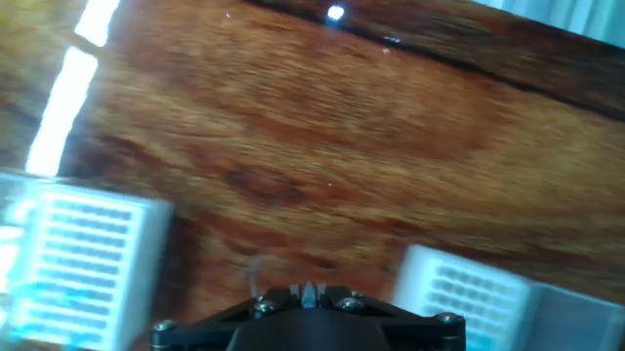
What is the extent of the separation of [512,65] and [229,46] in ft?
0.861

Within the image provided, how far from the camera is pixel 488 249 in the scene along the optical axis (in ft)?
1.331

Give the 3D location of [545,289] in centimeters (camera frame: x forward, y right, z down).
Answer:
(36.9, 19.1, 9.8)

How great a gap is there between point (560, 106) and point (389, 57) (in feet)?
0.542

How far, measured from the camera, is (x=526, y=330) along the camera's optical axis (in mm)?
365

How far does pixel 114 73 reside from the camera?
0.402 m

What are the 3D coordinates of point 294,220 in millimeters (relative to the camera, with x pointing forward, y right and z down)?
(402, -19, 45)

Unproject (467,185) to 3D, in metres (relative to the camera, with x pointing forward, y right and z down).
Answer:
(0.407, 0.140, 0.013)

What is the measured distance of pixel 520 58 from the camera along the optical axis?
1.350 ft

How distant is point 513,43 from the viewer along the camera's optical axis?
0.412 m

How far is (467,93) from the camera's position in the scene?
410 mm

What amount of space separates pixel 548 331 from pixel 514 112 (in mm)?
196

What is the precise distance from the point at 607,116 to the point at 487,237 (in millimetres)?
160

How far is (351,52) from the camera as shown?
1.338ft

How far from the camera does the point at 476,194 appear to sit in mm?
407

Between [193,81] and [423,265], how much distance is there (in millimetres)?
259

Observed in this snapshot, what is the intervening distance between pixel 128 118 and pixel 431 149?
0.911ft

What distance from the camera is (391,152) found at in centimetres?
40.6
